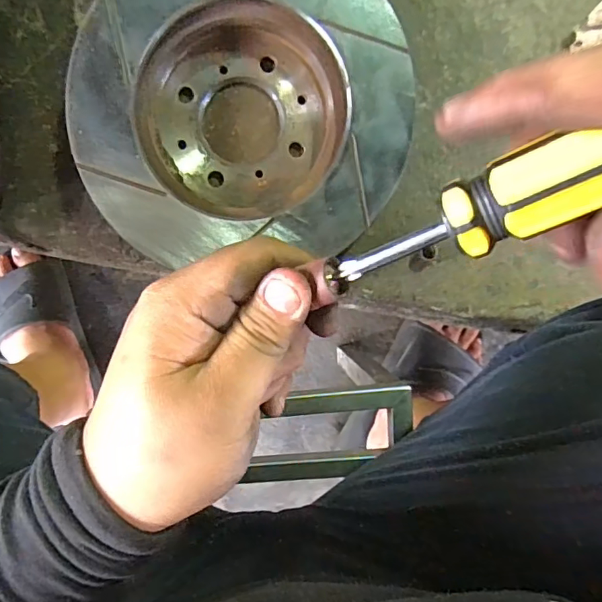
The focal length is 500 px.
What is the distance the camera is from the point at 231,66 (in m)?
0.399

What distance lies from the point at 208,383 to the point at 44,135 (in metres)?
0.346

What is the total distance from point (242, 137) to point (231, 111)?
23 mm

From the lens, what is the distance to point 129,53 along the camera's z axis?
0.351 meters

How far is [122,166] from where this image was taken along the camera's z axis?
1.166ft

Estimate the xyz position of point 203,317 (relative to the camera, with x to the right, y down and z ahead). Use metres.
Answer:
(-0.032, 0.005, 0.154)

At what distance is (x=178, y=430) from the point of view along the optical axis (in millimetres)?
143

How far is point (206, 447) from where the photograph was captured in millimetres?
147

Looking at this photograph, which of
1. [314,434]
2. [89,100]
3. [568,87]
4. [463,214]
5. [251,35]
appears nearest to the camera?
[568,87]

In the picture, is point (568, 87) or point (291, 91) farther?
point (291, 91)

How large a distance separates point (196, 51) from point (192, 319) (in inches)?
12.51

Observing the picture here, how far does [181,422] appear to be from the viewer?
0.143 meters

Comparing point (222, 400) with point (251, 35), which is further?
point (251, 35)

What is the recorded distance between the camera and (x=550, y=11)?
16.94 inches

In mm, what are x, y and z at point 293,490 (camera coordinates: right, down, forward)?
(-14, 262, 688)

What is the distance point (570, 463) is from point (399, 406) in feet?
0.590

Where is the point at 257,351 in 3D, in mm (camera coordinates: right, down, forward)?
(-15, 16, 157)

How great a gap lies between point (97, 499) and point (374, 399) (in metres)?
0.348

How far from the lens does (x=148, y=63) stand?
356 mm

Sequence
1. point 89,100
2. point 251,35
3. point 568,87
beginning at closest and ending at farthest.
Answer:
1. point 568,87
2. point 89,100
3. point 251,35

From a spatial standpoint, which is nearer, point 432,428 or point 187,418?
point 187,418

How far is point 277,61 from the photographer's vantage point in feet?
1.315

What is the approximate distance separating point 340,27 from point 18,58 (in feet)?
0.833
